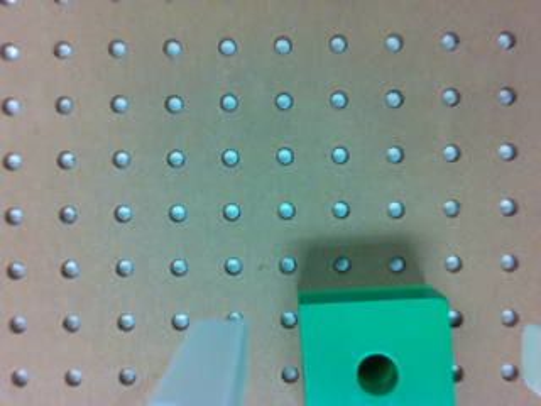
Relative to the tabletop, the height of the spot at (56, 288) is 0.0cm.
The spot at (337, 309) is 3.0cm above the tabletop.
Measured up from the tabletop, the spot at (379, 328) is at 3.0cm.
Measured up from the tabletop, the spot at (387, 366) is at 1.8cm.
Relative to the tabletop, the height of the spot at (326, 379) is 3.0cm.
